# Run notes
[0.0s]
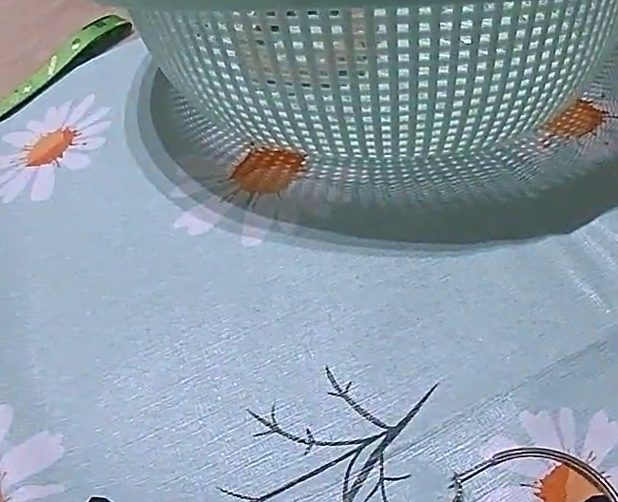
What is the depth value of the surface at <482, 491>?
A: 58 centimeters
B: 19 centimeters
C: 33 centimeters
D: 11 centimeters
D
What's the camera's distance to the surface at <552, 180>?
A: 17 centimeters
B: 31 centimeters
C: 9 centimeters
A
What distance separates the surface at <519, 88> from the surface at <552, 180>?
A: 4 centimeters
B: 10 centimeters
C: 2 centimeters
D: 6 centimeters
A
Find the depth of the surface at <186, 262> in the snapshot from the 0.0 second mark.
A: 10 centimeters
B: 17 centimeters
B
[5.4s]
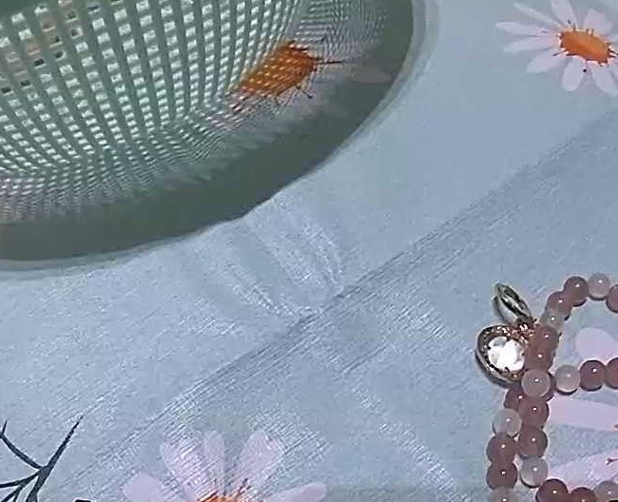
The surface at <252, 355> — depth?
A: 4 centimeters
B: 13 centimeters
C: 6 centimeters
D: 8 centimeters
B
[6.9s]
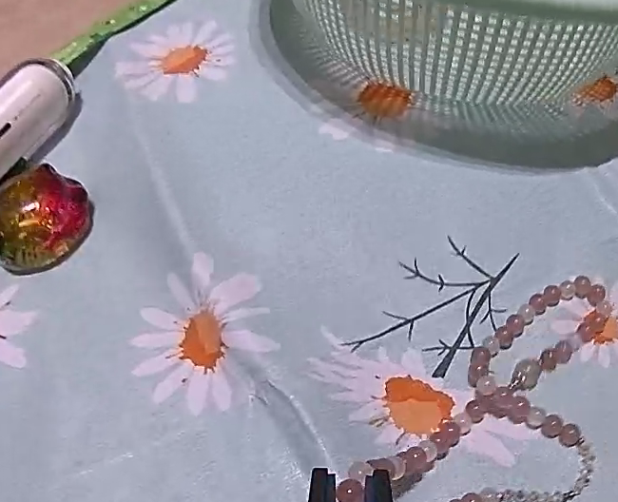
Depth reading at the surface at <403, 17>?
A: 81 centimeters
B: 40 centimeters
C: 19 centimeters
C
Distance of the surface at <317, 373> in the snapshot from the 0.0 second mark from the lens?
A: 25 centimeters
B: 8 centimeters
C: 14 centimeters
C
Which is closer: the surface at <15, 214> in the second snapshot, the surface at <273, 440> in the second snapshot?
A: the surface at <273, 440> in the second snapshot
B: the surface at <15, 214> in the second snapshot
A
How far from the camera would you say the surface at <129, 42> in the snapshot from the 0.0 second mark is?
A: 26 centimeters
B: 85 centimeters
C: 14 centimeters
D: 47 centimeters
A
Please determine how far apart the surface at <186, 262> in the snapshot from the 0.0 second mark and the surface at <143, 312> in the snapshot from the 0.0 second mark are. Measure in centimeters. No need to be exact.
2 centimeters
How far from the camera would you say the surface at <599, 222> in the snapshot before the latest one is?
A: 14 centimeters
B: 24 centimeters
A
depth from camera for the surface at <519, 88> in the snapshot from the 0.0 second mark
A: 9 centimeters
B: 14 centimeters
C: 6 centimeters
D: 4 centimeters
B
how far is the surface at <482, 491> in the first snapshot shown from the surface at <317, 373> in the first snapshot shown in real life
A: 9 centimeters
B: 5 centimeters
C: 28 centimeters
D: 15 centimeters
B
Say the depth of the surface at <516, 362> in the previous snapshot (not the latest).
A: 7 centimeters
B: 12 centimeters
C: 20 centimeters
B
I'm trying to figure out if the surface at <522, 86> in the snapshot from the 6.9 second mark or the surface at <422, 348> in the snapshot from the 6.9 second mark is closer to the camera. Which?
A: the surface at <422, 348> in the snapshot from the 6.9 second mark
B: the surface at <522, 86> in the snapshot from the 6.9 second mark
A
